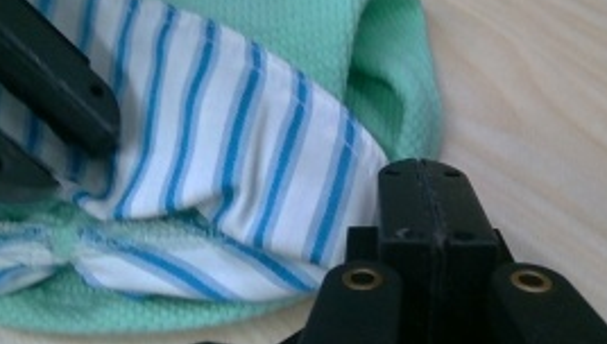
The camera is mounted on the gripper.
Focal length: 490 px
Query: I want to know how far point (x=198, y=302) is from the camera.
Result: About 13.1 cm
Query: between point (x=84, y=26) and point (x=57, y=78) which is further from camera
Result: Point (x=84, y=26)
Query: please estimate depth for point (x=322, y=48)
Result: About 13.4 cm
Query: Identify whichever of point (x=469, y=259) and point (x=64, y=270) lies farther from the camera.
Result: Point (x=64, y=270)
Query: What depth would a depth sensor at the camera report for point (x=50, y=281)?
Result: About 14.2 cm
Query: how far is point (x=84, y=26) from point (x=64, y=270) in real life
Result: About 6.7 cm
